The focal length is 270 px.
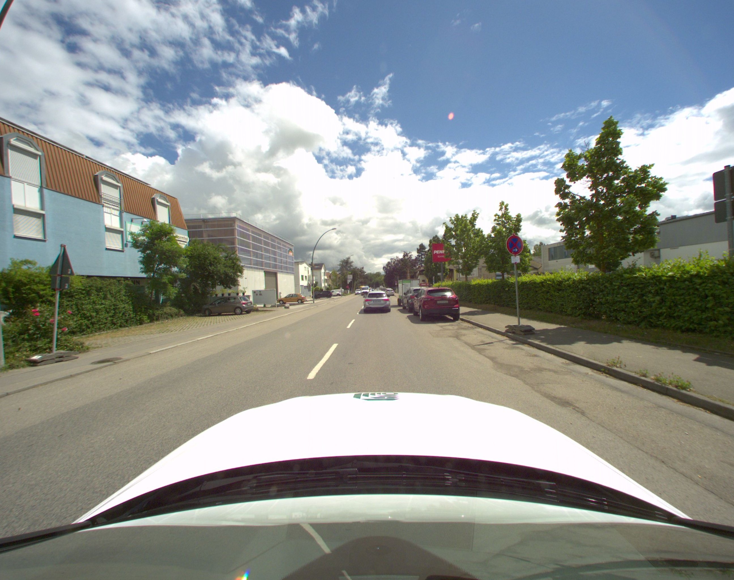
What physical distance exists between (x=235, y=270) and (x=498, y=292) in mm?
21341

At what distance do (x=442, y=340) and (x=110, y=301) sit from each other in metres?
18.9

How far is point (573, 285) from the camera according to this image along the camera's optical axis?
9.52 meters

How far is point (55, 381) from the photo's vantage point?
18.5 feet

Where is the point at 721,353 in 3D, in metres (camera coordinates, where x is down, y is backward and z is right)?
(1.17, -5.04, 6.41)

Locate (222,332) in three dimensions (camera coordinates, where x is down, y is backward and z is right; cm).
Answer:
(187, -1182, -643)

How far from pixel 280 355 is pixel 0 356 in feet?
19.4

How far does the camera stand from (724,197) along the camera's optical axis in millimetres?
5613

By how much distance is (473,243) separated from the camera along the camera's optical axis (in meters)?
20.4

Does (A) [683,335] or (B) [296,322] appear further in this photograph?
(B) [296,322]

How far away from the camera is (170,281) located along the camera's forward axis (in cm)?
1949

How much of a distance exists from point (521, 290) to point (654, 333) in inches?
255

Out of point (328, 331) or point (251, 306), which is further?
point (251, 306)

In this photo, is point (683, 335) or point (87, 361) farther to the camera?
point (87, 361)

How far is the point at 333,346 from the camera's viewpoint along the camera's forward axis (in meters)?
7.62

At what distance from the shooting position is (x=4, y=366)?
20.6 ft

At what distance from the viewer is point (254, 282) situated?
4206 centimetres

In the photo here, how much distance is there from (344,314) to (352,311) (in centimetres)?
204

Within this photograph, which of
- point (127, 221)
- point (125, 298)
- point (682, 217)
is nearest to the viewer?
point (125, 298)

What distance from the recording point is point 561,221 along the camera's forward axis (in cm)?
898

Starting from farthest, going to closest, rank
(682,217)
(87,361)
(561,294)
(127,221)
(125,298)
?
(682,217) > (127,221) > (125,298) > (561,294) > (87,361)

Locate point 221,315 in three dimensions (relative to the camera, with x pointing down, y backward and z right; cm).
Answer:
(219, -2223, -1221)

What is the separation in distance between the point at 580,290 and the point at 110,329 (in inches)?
909
